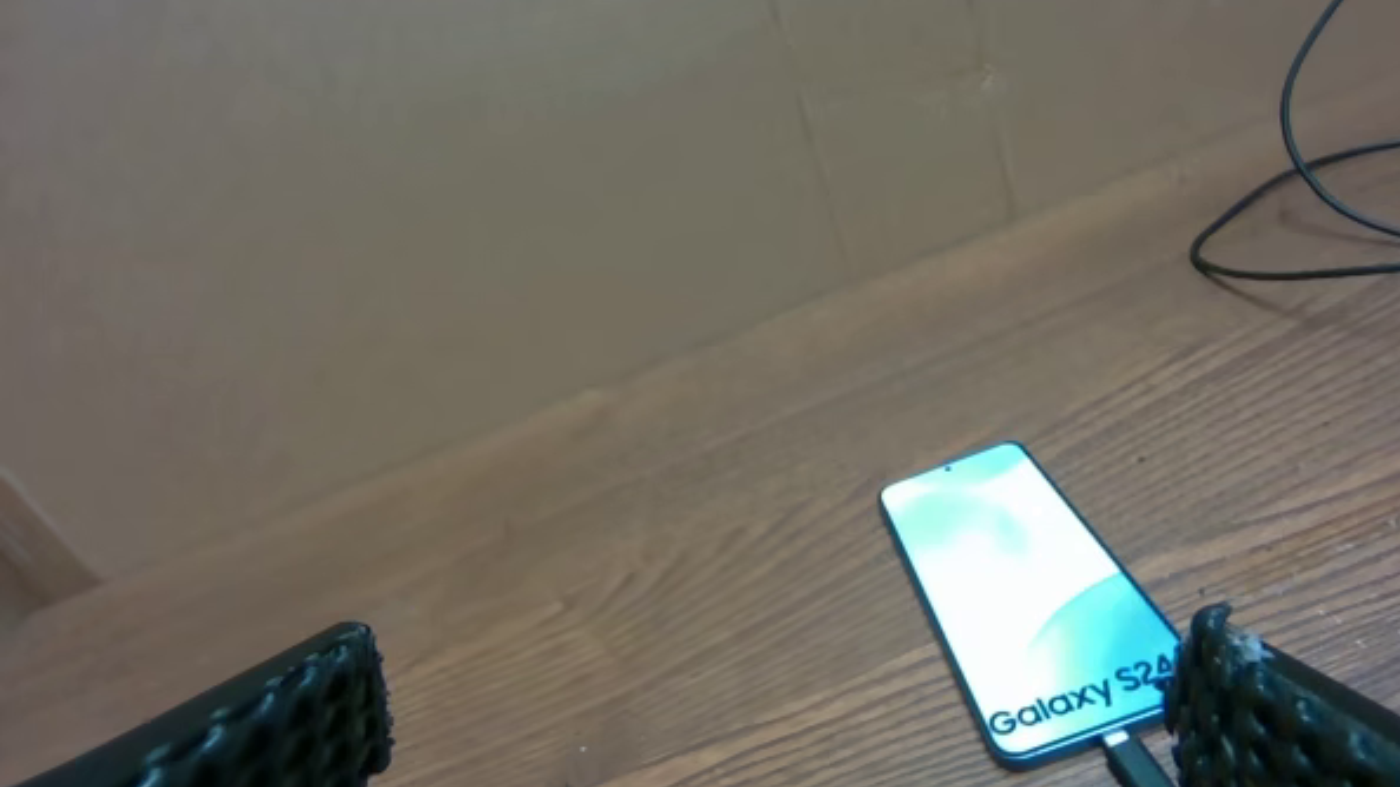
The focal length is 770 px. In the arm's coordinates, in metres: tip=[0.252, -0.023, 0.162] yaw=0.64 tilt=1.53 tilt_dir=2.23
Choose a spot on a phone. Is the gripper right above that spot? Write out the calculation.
Phone: pixel (1061, 642)
Where the gripper would land: below the picture
Gap right in the picture ≈ 0.064 m
Gap up in the picture ≈ 0.132 m
Picture right, in the arm's axes = (cos(yaw), sin(yaw)) = (cos(0.64), sin(0.64)) = (0.802, 0.597)
Picture up, in the arm's axes = (-sin(yaw), cos(yaw)) = (-0.597, 0.802)
Move = gap right × picture right + gap up × picture up = 0.064 × (0.802, 0.597) + 0.132 × (-0.597, 0.802) = (-0.027, 0.144) m
New position = tip + move = (0.252, -0.023) + (-0.027, 0.144) = (0.225, 0.121) m
Length of the move = √((-0.027)² + 0.144²) = 0.147 m
Lined up (within 0.02 m)? 0.147 ≥ 0.02, so no
